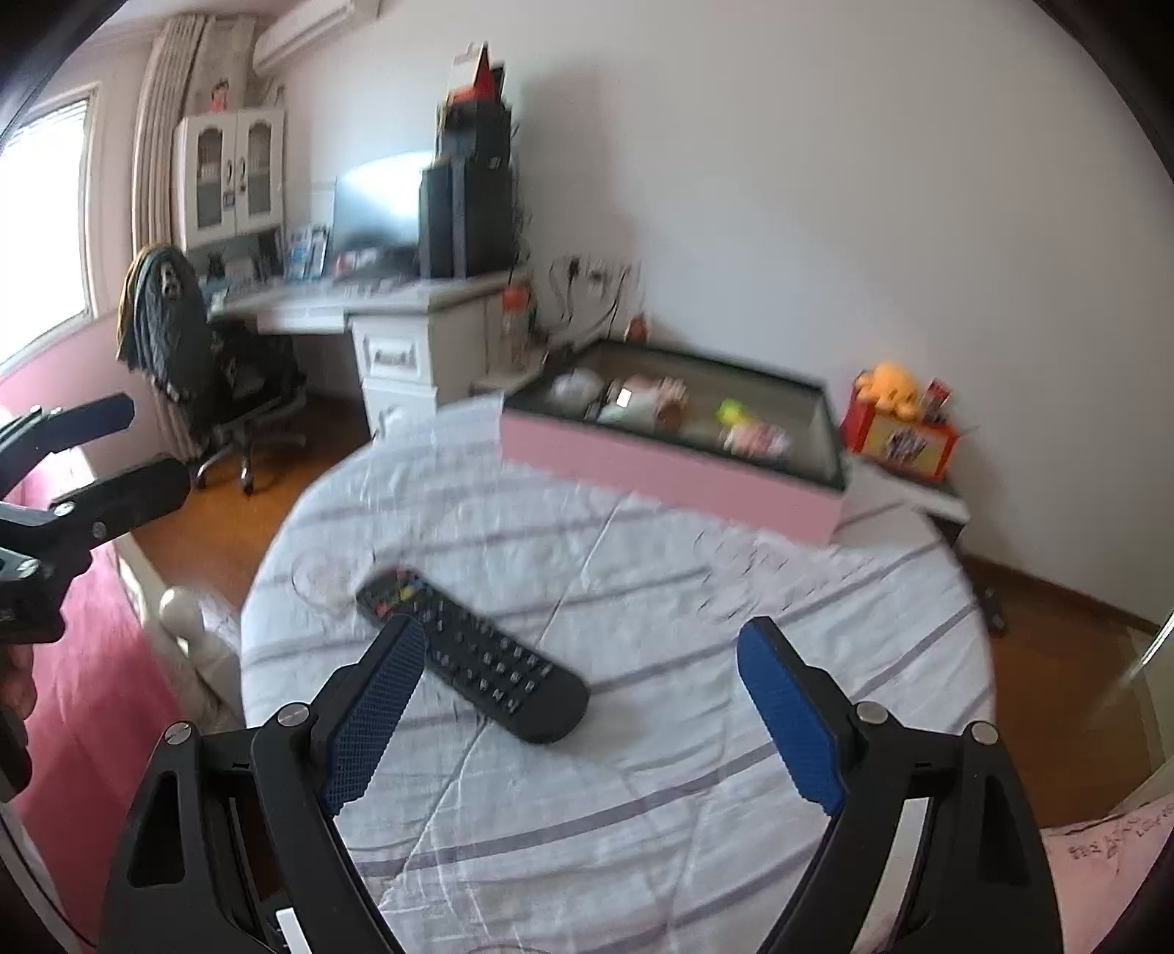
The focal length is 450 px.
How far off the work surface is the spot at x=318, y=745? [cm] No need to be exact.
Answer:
approximately 13 centimeters
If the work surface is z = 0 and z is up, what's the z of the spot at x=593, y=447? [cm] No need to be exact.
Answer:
approximately 3 centimeters
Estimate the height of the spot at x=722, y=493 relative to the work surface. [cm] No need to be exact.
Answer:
approximately 2 centimeters
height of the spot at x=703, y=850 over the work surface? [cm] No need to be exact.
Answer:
approximately 0 centimeters
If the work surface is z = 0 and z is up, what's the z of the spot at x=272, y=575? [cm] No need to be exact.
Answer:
approximately 0 centimeters
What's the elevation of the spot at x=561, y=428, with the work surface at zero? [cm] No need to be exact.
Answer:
approximately 4 centimeters
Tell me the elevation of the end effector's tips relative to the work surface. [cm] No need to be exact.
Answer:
approximately 10 centimeters
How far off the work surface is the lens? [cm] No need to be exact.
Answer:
approximately 20 centimeters
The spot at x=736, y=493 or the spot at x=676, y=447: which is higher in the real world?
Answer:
the spot at x=676, y=447
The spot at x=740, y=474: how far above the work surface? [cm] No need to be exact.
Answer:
approximately 4 centimeters
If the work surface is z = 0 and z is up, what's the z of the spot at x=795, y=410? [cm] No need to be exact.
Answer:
approximately 2 centimeters
